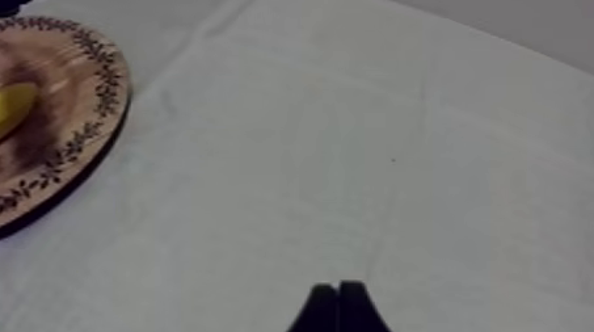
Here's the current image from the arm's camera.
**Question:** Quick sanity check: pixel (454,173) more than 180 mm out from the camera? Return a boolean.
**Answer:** True

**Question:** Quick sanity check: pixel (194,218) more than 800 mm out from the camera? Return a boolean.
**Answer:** False

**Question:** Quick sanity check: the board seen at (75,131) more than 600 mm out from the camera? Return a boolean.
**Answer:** False

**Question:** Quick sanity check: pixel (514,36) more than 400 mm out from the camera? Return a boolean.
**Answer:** True

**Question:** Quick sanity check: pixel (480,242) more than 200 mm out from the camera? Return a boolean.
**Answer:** True

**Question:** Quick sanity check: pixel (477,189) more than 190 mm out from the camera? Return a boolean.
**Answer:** True

